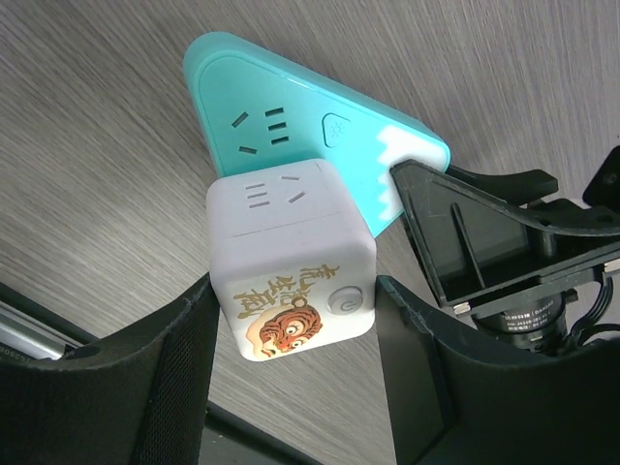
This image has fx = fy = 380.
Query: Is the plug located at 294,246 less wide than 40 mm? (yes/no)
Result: No
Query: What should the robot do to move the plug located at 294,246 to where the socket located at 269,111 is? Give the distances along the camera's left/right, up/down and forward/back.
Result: 11 mm to the left, 54 mm up and 28 mm forward
